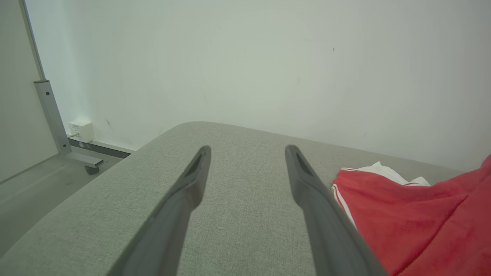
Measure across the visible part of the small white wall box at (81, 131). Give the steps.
Actual span ~ 10.8 cm
Opposite edges: (79, 119), (84, 142)
Apparent span = sqrt((84 - 79)**2 + (142 - 119)**2) = 24 px
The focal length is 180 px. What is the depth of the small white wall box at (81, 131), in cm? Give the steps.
Depth = focal length * actual span / apparent span = 180 * 10.8 / 24 = 81.0 cm
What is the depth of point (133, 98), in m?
0.750
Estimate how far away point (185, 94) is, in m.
0.703
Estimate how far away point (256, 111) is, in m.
0.679
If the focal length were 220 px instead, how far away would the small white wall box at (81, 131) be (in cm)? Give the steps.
Depth = focal length * actual span / apparent span = 220 * 10.8 / 24 = 99.0 cm
